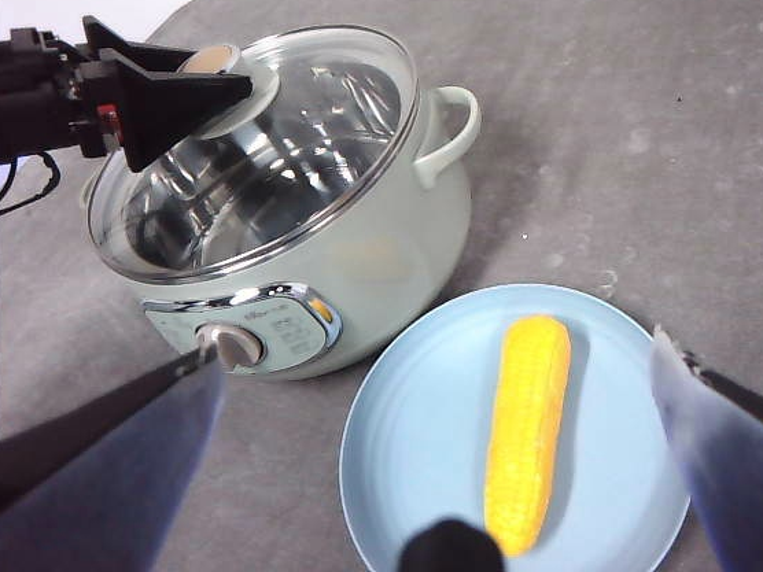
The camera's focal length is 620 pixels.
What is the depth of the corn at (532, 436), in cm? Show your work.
True size ≈ 3.5 cm
Edges: (492, 431), (557, 440)
Apparent size = sqrt((557 - 492)^2 + (440 - 431)^2) = 66 px
Depth = focal length * true size / apparent size = 620 * 3.5 / 66 = 32.9 cm
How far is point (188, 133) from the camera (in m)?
0.375
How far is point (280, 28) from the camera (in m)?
0.839
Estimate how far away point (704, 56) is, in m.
0.533
